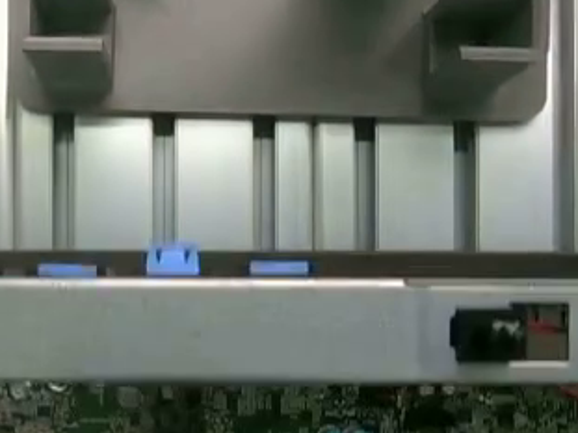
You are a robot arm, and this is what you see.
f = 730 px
Checking: how far is the surface at column 471, row 86 from my camera right now?
a. 6 inches
b. 12 inches
c. 3 inches

b. 12 inches

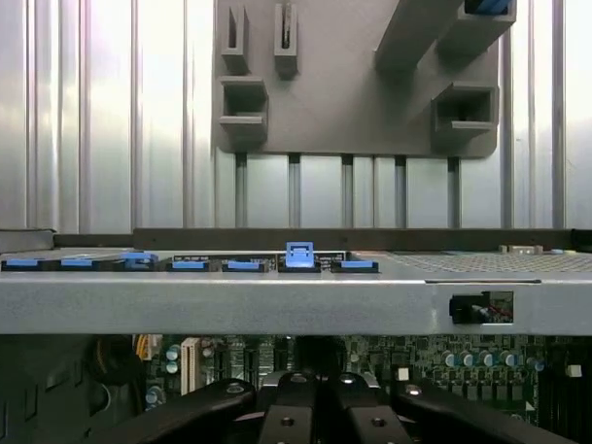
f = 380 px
Checking: how far is the surface at column 393, row 47 from my camera right now?
a. 10 inches
b. 6 inches
c. 18 inches

a. 10 inches

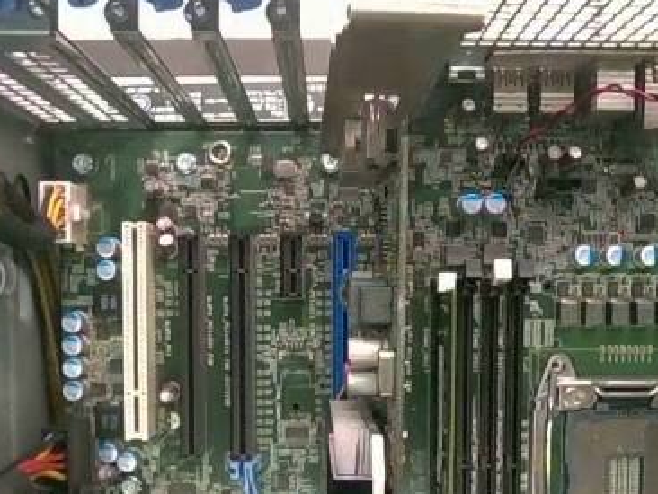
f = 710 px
Checking: how far is the surface at column 142, row 360 from my camera right now?
a. 18 inches
b. 11 inches
c. 7 inches

b. 11 inches

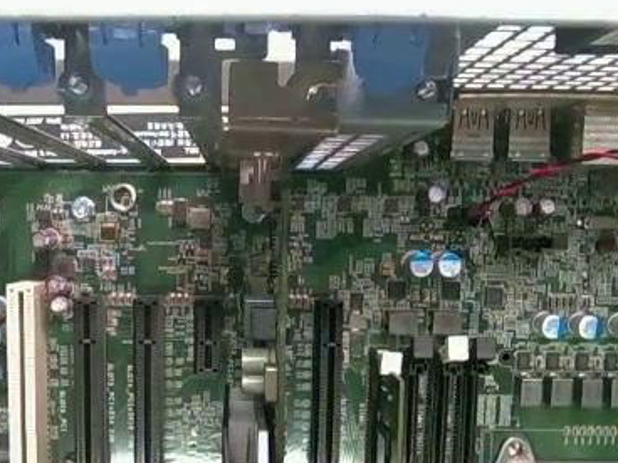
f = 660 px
Checking: how far is the surface at column 251, row 254 from my camera right now?
a. 5 inches
b. 17 inches
c. 9 inches

c. 9 inches

